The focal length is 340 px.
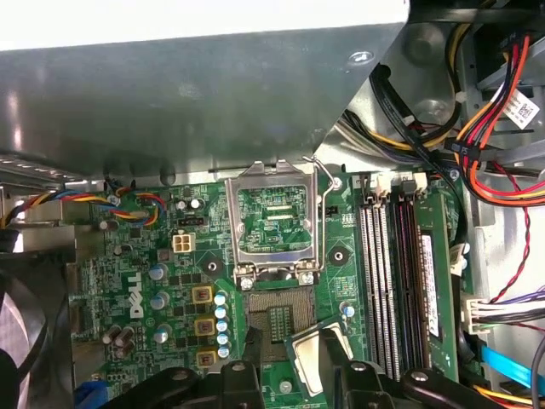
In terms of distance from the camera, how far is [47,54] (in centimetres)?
6.4

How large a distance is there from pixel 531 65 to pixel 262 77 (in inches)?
7.01

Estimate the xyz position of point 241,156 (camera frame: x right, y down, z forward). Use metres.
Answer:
(-0.016, -0.027, 0.174)

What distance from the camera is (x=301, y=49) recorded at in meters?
0.07

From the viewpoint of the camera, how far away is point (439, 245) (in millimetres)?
171

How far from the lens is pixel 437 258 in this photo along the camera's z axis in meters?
0.17

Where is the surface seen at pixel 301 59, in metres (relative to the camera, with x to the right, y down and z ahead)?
(0.006, -0.033, 0.074)

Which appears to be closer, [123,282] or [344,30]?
[344,30]

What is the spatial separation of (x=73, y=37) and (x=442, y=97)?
0.723 ft

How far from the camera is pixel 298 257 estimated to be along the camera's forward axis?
19.4 centimetres

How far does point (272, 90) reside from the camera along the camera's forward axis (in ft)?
0.30

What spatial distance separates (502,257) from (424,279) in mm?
72

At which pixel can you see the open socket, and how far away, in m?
(274, 319), 0.198 m

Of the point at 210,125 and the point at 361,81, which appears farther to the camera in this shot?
the point at 210,125

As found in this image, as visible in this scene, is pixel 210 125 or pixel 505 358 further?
pixel 505 358

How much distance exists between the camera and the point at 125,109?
0.10m

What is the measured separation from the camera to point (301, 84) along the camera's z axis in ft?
0.29

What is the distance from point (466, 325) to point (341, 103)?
0.15 metres
